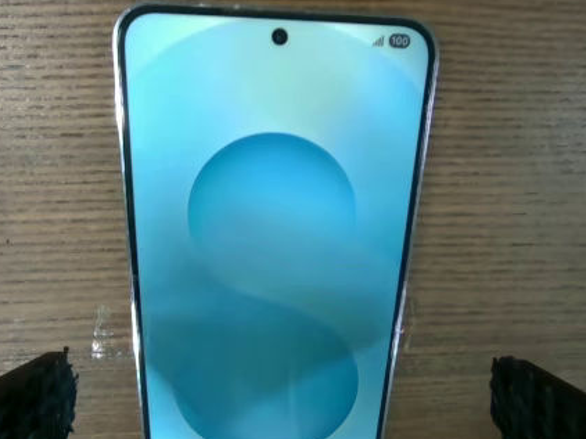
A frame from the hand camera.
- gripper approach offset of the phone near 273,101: 3.5 cm
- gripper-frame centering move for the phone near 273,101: left: 0.3 cm; up: 5.1 cm
